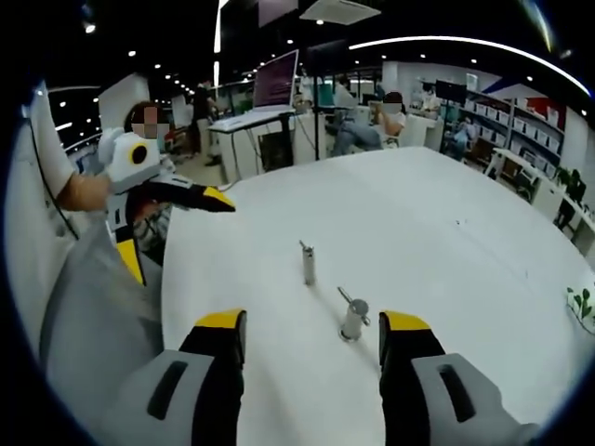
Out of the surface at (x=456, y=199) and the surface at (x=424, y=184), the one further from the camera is the surface at (x=424, y=184).
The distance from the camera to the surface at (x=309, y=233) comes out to 35 centimetres.
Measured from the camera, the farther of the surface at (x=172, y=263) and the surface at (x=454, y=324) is the surface at (x=172, y=263).
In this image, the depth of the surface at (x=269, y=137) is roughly 227 centimetres.
